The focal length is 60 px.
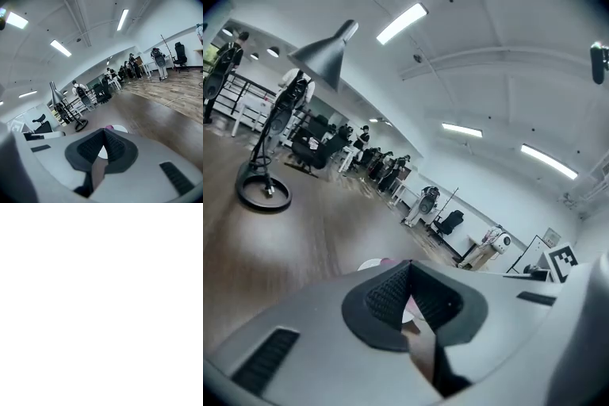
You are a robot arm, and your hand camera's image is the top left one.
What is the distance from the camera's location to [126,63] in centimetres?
387.6

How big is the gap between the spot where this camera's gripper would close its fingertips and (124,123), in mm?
213

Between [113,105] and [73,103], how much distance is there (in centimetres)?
446.1

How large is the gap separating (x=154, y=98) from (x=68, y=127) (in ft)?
6.45

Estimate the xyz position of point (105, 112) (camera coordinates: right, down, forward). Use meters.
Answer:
(0.031, 0.096, 0.500)

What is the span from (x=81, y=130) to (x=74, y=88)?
91.55 inches

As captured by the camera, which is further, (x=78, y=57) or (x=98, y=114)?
(x=78, y=57)

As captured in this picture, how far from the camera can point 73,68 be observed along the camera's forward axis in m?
3.39

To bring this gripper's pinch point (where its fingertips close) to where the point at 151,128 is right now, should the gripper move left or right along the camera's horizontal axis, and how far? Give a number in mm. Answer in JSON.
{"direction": "right", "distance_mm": 180}

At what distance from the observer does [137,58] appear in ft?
10.78

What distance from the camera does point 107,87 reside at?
231.2cm

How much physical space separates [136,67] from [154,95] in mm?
2956

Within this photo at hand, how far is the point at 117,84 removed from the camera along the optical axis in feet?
13.02

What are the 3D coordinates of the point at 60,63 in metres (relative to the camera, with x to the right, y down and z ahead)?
(-2.589, -2.359, 3.019)

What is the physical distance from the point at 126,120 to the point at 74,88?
8.461ft

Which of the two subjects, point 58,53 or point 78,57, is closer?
point 58,53

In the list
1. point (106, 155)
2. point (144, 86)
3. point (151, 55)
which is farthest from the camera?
point (144, 86)

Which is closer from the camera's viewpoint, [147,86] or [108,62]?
[147,86]

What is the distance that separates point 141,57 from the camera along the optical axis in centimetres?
303.0

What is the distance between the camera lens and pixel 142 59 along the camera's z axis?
9.896 feet

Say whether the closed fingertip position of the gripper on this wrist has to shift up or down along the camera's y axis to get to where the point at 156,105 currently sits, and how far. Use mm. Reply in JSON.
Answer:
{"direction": "up", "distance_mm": 29}

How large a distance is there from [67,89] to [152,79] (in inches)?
227.06

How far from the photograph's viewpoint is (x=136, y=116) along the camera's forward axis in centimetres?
26.1

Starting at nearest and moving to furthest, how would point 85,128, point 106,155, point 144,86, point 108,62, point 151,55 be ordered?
point 106,155, point 85,128, point 151,55, point 144,86, point 108,62

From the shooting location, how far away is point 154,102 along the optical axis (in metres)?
0.26

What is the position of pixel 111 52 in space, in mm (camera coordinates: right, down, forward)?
(587, -3145, 3170)

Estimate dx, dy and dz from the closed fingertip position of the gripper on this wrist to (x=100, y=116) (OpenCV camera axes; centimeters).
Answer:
(-0.8, 7.1, 39.1)
